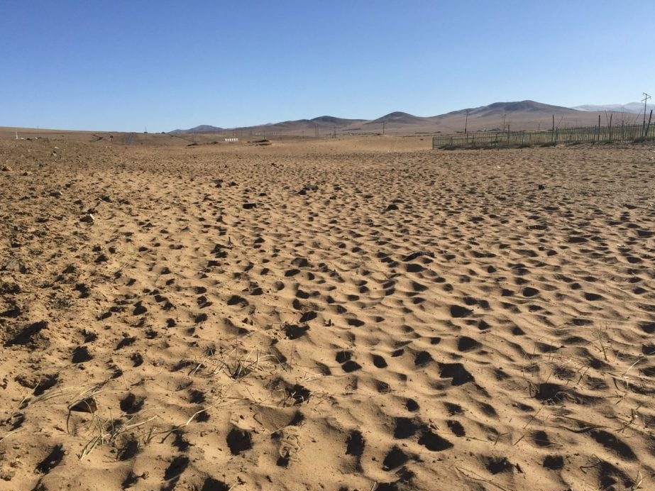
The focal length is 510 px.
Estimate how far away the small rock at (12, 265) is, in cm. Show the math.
Edges: (1, 267), (27, 270)
True span ≈ 21.7 cm
Apparent span = √((27 − 1)² + (270 − 267)²) = 26 px
Distance = focal length × true span / apparent span = 510 × 21.7 / 26 = 425.7 cm
